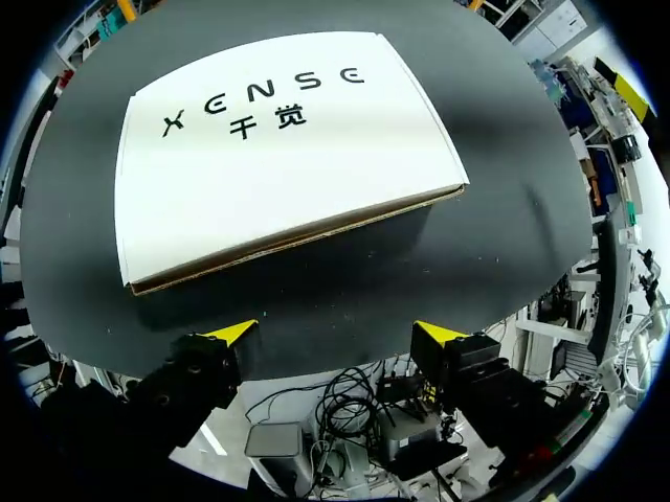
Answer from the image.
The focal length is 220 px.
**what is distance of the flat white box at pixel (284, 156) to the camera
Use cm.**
8.8 centimetres

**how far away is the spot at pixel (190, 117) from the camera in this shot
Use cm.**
8.2 centimetres

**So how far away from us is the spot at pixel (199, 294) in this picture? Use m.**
0.119 metres

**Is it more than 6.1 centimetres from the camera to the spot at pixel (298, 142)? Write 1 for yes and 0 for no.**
1

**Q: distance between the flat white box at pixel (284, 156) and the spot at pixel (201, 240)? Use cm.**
5.0 centimetres

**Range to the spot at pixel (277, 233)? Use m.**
0.086 metres

